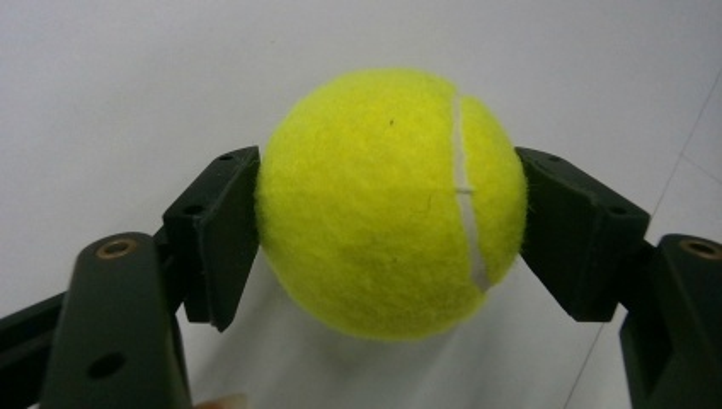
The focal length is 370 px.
Find the distance between point column 174, row 264 and the camera. [inches]
Answer:
Around 3 inches.
If you measured from the camera, would point column 280, row 258 or point column 33, row 140 be closer?
Answer:
Point column 280, row 258, by the look of it.
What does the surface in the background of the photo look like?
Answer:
Smooth, pale white, with a few thin lines
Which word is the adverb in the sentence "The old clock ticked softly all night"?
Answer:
The adverb is "softly", which describes how the clock ticked.
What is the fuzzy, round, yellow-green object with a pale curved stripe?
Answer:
It is a tennis ball.
how far between the tennis ball at column 390, row 205 and point column 280, row 258
[inches]
Answer:
About 1 inch, straight-line.
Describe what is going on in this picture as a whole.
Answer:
A bright yellow-green tennis ball sits between the two black fingers of a gripper, which reach in from the left and right. Behind it is a plain, pale surface with thin lines towards the right side.
Estimate how far from the lens the tennis ball at column 390, row 205 is. [inches]
Answer:
2 inches, roughly.
